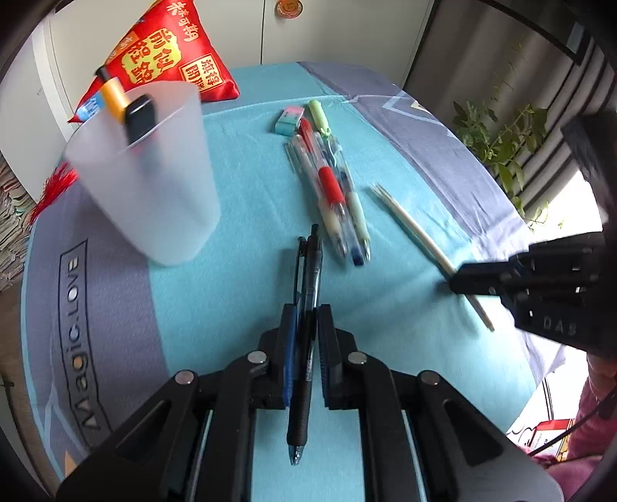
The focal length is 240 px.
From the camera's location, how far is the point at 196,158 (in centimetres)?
10.2

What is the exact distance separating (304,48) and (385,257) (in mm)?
625

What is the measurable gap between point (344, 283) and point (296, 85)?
11.30 inches

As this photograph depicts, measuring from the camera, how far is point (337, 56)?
51.0 cm

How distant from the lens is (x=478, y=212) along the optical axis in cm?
20.1

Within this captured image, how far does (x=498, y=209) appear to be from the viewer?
213mm

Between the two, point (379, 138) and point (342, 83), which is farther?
point (342, 83)

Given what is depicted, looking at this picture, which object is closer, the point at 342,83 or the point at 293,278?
the point at 293,278

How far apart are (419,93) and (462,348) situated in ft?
2.98

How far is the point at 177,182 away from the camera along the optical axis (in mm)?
96

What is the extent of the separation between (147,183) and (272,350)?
86 millimetres

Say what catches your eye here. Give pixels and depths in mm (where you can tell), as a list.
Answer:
- potted plant [498, 143]
- pastel eraser [289, 120]: 210 mm
- red pouch [170, 58]
- green highlighter [320, 116]: 221 mm
- frosted plastic cup [154, 185]: 84 mm
- black pen [312, 270]: 134 mm

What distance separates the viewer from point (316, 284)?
0.430 feet

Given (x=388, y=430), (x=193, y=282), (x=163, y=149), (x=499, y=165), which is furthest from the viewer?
(x=499, y=165)

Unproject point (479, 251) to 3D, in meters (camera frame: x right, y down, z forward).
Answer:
(0.154, -0.001, 0.174)

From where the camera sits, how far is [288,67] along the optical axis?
31.1 centimetres

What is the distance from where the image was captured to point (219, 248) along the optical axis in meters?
0.15

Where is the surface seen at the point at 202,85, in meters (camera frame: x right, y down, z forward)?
(-0.123, -0.191, 0.202)
